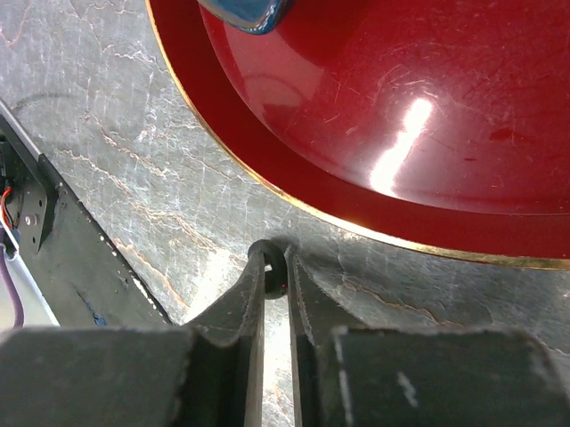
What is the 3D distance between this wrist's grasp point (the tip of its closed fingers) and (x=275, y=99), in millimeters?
71

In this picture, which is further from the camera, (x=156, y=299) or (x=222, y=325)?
(x=156, y=299)

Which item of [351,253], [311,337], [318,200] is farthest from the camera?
[351,253]

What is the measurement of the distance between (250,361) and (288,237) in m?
0.09

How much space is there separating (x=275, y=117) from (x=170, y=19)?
0.07 meters

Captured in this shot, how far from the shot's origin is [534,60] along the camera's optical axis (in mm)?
98

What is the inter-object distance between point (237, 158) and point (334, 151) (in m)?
0.04

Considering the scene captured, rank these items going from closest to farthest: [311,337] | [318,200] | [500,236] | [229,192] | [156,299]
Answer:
[311,337], [500,236], [318,200], [229,192], [156,299]

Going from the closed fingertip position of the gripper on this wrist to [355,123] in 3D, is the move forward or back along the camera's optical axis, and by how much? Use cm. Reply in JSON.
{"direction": "back", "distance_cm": 1.9}

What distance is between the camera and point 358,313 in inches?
5.54

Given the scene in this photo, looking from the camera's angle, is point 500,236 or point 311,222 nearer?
point 500,236

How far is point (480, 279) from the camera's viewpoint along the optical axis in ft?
0.37

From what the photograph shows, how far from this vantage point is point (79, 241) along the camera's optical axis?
0.908ft

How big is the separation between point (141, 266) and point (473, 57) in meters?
0.21

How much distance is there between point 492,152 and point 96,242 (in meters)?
0.26

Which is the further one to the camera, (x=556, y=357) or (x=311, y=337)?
(x=556, y=357)

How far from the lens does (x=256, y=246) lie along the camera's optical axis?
0.16m

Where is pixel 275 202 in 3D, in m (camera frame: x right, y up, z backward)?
(-0.004, 0.005, -0.161)

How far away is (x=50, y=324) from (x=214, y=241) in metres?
0.24

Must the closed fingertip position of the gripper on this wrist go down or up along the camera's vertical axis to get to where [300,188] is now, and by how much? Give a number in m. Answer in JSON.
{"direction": "up", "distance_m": 0.030}

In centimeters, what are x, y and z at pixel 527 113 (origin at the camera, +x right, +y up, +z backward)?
(7.1, 2.9, -10.0)

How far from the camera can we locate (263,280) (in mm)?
112

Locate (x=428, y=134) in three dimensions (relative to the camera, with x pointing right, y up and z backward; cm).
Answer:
(4.8, 2.7, -11.6)

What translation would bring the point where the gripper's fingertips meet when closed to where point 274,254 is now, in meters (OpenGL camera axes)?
(-0.002, 0.002, -0.008)

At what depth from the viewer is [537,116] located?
9.8cm

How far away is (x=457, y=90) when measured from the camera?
110mm

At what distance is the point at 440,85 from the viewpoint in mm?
112
